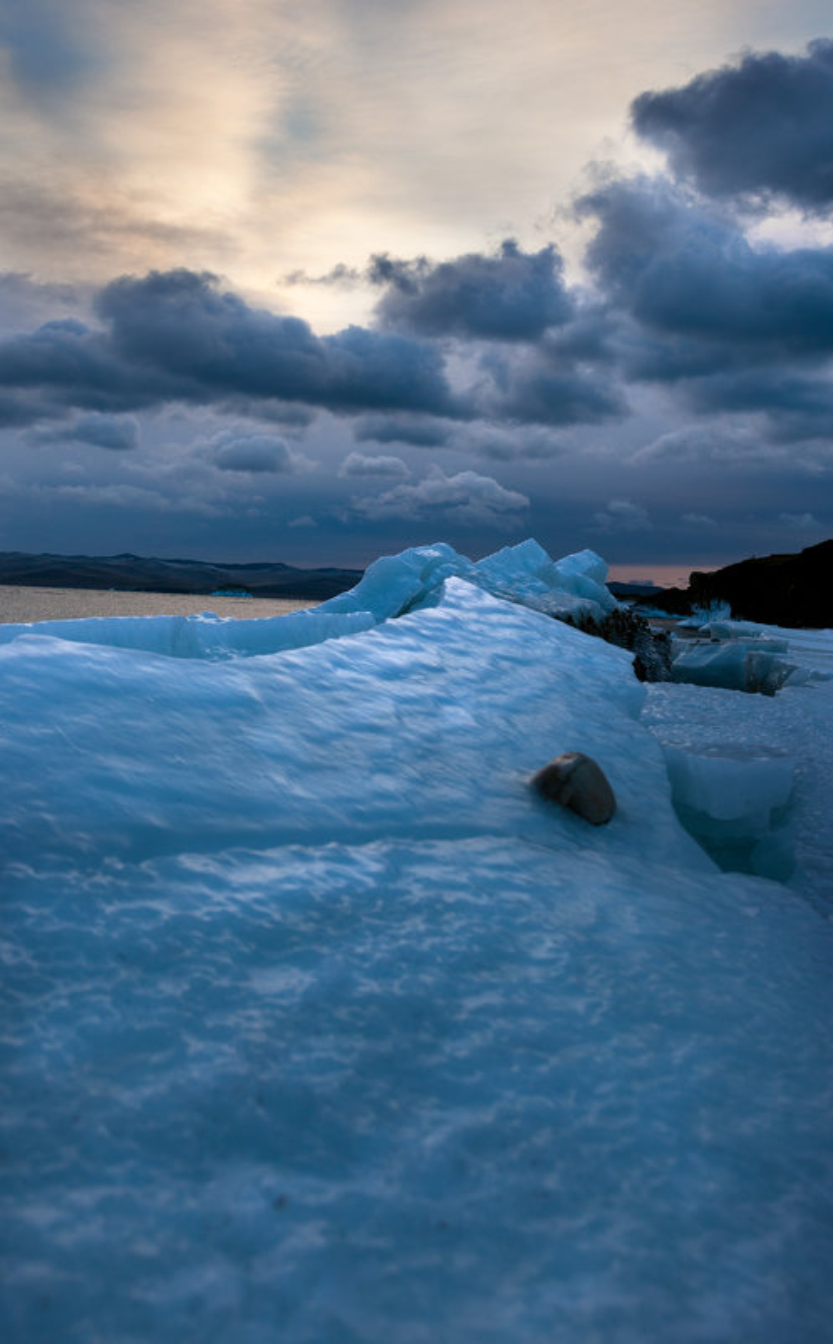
Q1. Determine the length of the gray rock.
A1. Probably 0.20 m.

Q2. Compute the depth of the gray rock in camera coordinates.
A2. Maybe 2.18 m.

